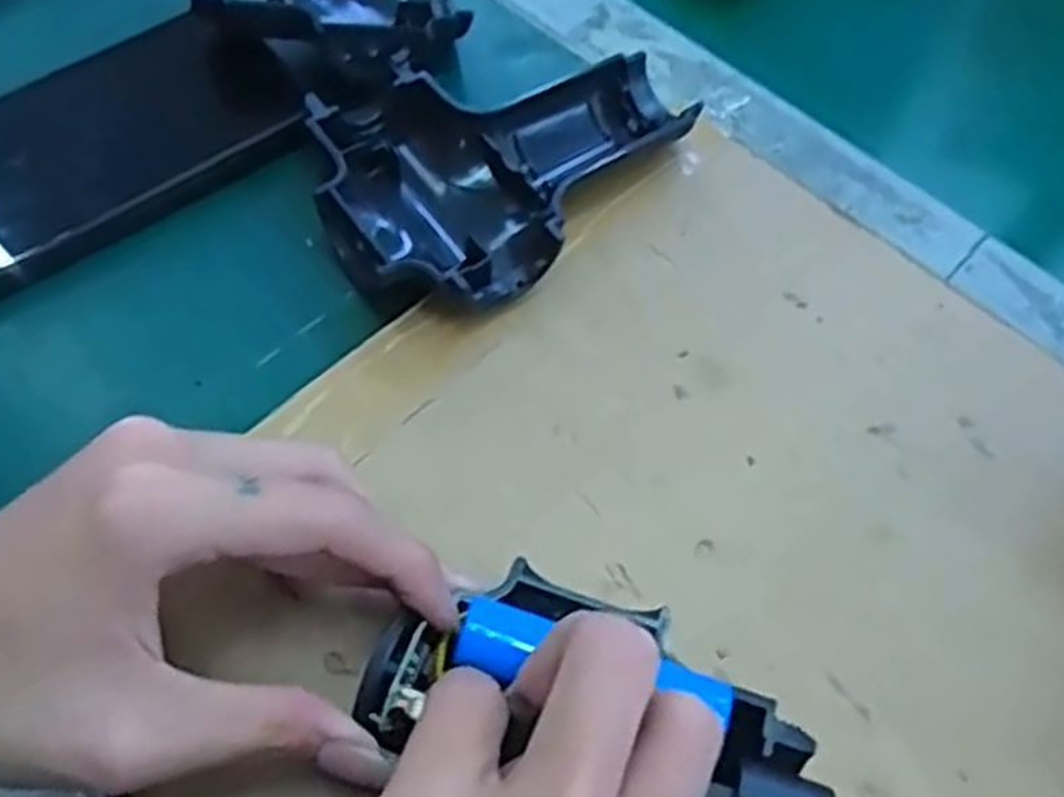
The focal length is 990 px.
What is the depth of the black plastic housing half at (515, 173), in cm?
35.8
